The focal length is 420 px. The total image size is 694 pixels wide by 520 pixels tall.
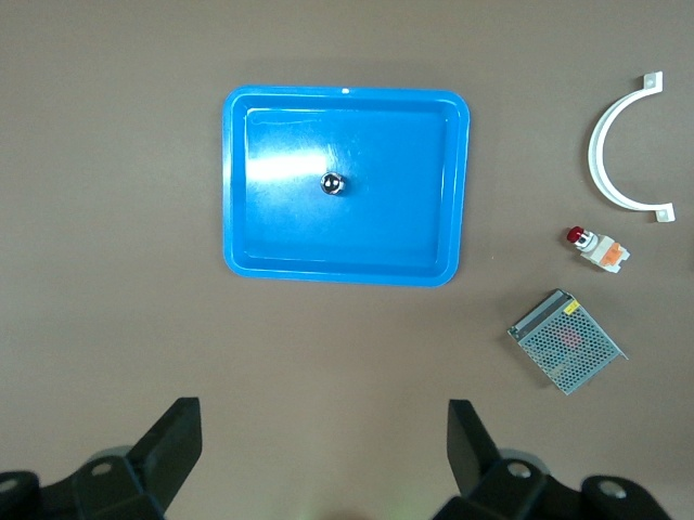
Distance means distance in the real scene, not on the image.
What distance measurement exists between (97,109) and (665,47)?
793mm

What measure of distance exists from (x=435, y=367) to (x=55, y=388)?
61.7cm

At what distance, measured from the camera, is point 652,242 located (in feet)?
1.96

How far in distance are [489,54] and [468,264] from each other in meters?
0.29

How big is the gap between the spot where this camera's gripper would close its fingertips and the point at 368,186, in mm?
475

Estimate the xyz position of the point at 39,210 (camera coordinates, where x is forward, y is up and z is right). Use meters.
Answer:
(0.637, 0.083, -0.476)

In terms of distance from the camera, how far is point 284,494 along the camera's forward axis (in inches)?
27.28

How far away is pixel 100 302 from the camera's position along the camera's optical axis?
0.66m

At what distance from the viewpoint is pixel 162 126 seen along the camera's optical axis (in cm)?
60.8

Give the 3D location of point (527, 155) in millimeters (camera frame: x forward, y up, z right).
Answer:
(587, 154, 248)

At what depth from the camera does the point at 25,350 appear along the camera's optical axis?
26.59 inches

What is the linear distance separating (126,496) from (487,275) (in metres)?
0.58

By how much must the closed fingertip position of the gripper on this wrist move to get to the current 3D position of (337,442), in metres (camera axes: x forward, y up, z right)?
(0.508, -0.223, -0.010)

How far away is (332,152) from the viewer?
23.61 inches

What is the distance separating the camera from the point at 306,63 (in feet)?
1.92

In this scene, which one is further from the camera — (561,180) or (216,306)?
(216,306)

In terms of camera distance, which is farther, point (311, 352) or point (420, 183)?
point (311, 352)

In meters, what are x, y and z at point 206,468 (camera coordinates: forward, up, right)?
(0.693, -0.339, -0.239)

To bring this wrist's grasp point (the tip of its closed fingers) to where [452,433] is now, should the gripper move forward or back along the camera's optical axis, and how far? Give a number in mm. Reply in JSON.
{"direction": "back", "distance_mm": 19}

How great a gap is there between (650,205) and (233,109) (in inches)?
23.00

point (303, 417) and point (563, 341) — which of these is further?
point (303, 417)

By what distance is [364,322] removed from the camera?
0.64m

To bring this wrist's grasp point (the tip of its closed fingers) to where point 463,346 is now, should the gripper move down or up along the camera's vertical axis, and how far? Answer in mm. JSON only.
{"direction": "down", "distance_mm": 61}

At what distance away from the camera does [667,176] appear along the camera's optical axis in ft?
1.91

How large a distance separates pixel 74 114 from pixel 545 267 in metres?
0.73
